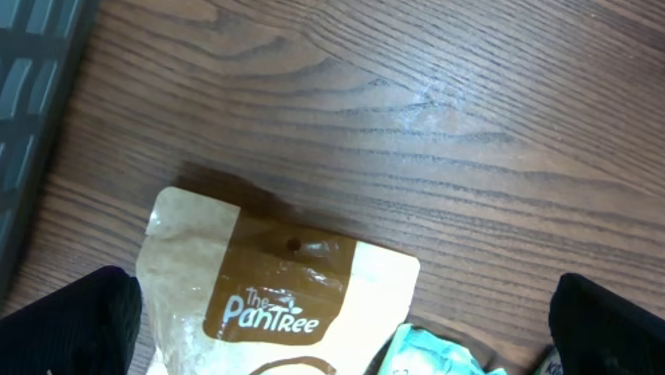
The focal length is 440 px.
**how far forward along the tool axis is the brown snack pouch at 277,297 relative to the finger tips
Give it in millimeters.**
97mm.

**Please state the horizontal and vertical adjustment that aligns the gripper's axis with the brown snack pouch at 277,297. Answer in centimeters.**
3.2cm to the left; 10.3cm down.

